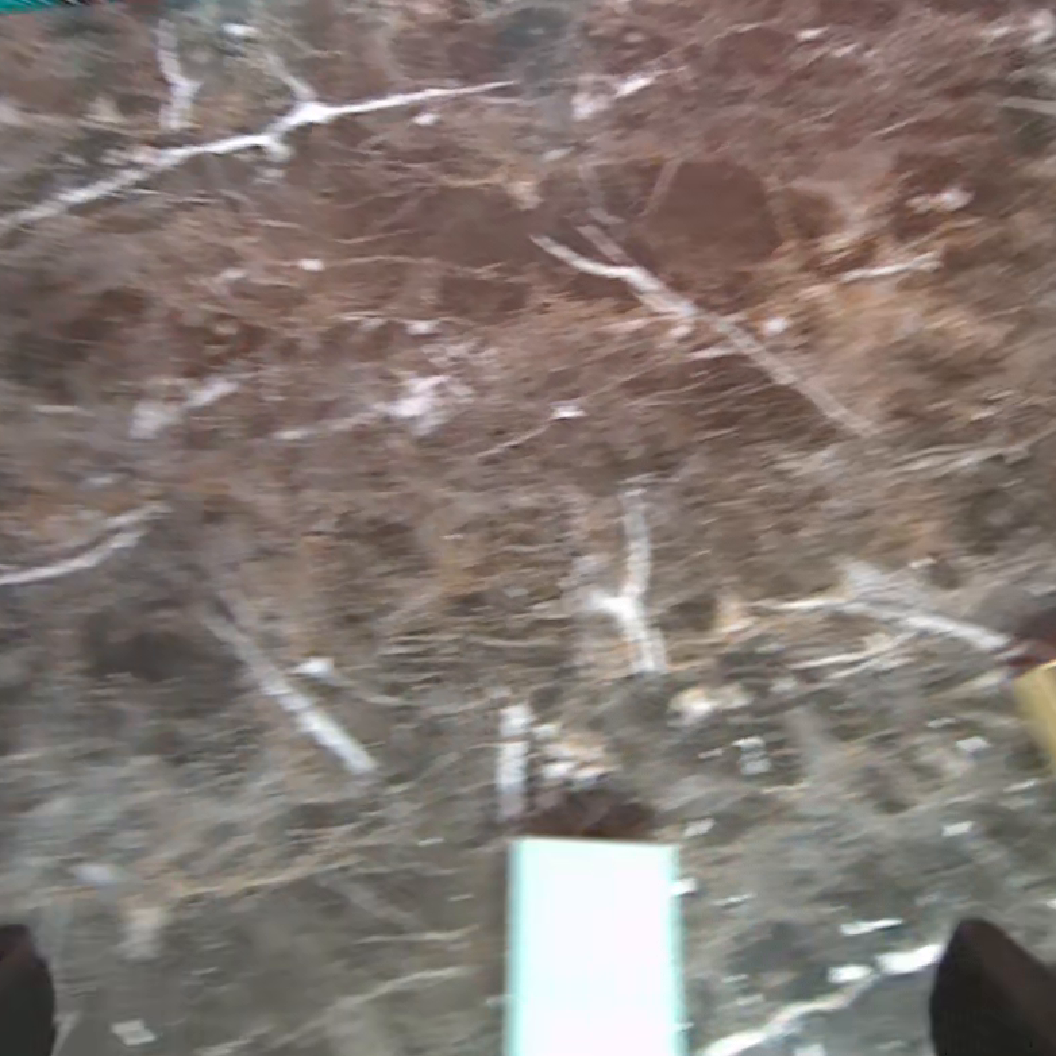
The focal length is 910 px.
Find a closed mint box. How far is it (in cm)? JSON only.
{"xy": [590, 989], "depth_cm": 28.2}
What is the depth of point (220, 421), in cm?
39.4
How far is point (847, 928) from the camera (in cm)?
31.1
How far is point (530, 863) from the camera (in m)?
0.30
